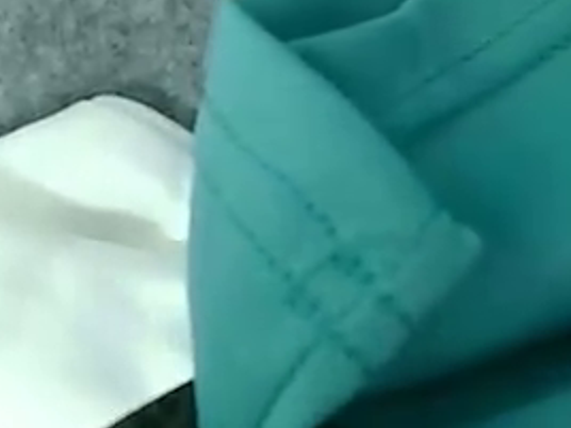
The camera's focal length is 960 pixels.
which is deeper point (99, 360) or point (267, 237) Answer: point (99, 360)
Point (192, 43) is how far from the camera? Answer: 0.159 m
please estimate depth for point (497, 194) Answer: 0.137 m
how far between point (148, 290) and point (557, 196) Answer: 0.062 m
